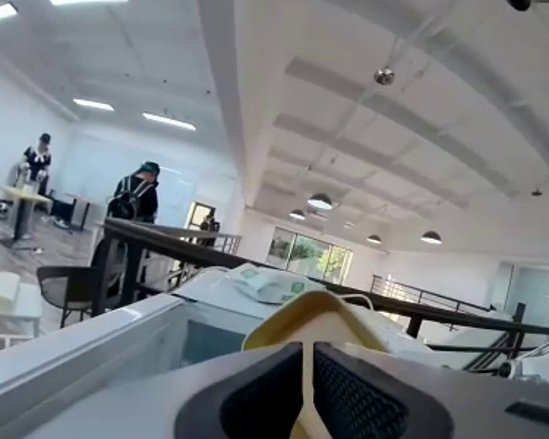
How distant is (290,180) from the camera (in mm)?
6829

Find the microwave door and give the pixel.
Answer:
[84,353]

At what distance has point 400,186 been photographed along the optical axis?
540.6cm

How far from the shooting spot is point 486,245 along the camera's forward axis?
4.119m

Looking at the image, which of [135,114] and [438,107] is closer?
[438,107]

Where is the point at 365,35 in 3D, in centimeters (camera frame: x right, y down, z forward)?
(101.5, -226.5, 213.4)

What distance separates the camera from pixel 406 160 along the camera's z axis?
4.418 m

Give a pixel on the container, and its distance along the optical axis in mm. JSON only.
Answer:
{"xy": [318, 315], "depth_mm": 224}

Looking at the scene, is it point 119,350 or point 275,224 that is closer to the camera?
point 119,350

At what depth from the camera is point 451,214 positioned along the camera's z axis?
5.193 metres

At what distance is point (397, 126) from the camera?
11.448 feet

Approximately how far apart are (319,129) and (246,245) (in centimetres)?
395.9

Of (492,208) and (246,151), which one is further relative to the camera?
(492,208)

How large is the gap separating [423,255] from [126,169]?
8965 mm

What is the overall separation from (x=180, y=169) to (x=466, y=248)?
7943mm

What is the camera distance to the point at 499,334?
283.3cm

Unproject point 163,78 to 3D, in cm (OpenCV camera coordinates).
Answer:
(-246.2, -305.4, 424.1)

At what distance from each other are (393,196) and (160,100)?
6876 mm

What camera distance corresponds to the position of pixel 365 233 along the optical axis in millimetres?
6883
